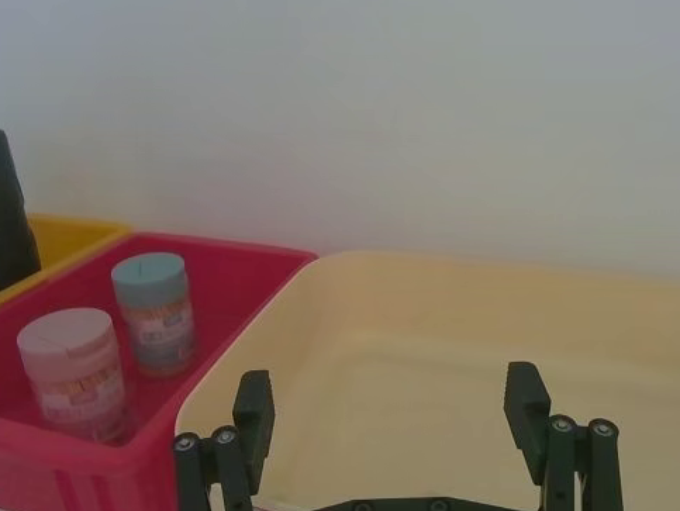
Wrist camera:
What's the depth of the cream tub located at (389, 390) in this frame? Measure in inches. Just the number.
15.0
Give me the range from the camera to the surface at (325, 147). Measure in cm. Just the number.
43.7
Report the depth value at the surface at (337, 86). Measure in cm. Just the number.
41.6
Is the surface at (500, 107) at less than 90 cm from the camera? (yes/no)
yes
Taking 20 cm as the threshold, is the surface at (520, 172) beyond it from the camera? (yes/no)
yes
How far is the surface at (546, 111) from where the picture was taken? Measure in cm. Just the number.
36.9
